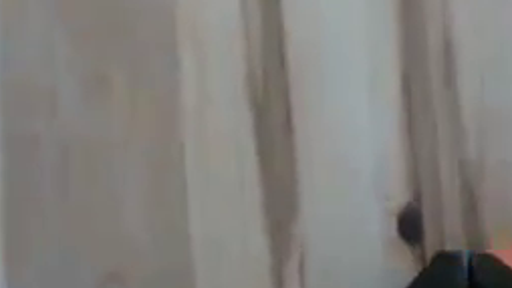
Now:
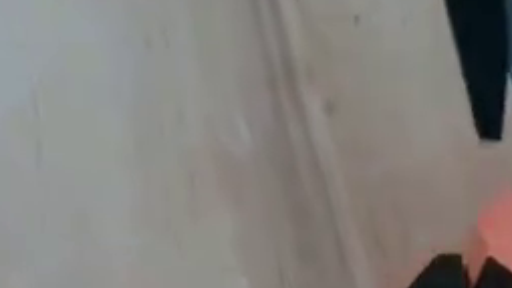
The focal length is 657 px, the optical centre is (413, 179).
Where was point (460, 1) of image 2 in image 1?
moved
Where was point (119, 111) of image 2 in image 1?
out of view
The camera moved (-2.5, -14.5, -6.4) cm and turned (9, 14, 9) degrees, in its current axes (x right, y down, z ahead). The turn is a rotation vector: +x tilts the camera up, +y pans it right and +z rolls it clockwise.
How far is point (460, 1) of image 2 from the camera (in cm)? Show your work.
Match in image 1: it moved, so can't triangulate
Depth by eye ~ 10.3 cm
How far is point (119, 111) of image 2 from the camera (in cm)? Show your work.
Match in image 1: out of view, so can't triangulate
Depth by eye ~ 24.5 cm
